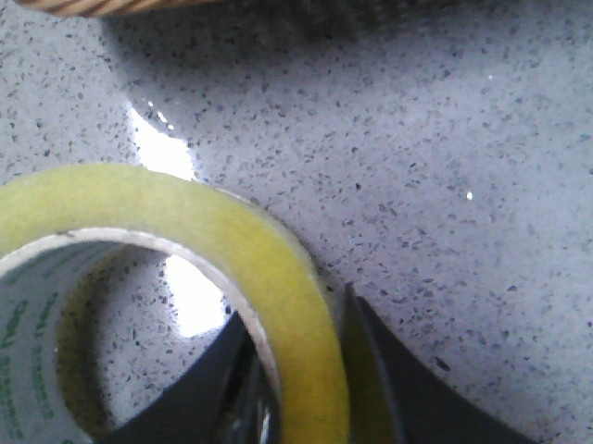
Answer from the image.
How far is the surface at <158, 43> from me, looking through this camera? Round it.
18 cm

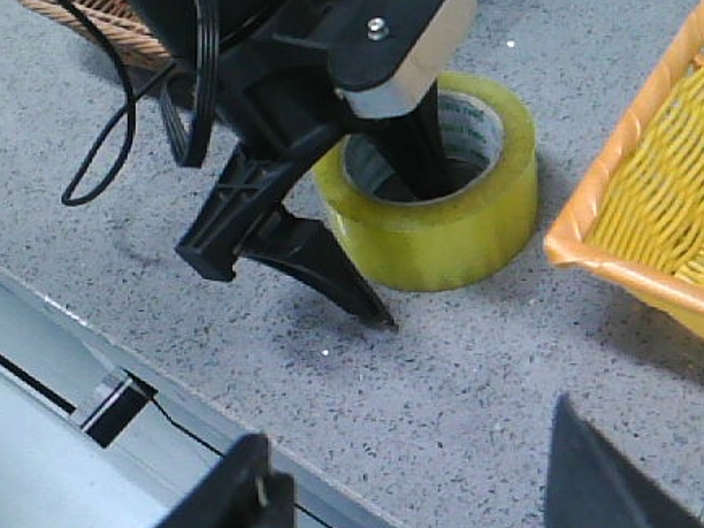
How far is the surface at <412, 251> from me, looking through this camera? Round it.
37 cm

